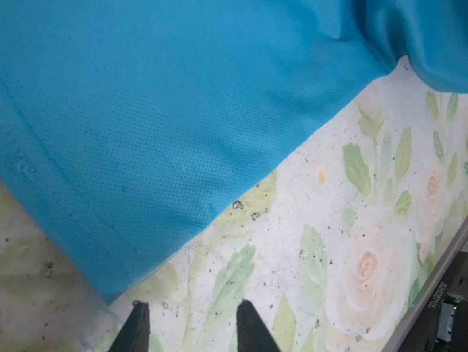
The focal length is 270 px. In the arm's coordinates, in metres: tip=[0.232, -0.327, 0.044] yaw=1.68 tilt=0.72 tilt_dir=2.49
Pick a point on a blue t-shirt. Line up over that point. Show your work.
Blue t-shirt: at (132, 81)
Going straight down, the gripper lands at: (154, 287)
Gap right in the image ≈ -0.014 m
Gap up in the image ≈ 0.085 m
Image right, in the arm's axes = (cos(yaw), sin(yaw)) = (cos(1.68), sin(1.68)) = (-0.109, 0.994)
Image up, in the arm's axes = (-sin(yaw), cos(yaw)) = (-0.994, -0.109)
Move = gap right · image right + gap up · image up = -0.014 · (-0.109, 0.994) + 0.085 · (-0.994, -0.109) = (-0.083, -0.023) m
Target = tip + move = (0.232, -0.327) + (-0.083, -0.023) = (0.149, -0.350) m
Length of the move = √((-0.083)² + (-0.023)²) = 0.086 m
Lined up before moving (within 0.02 m)? 0.086 ≥ 0.02, so no
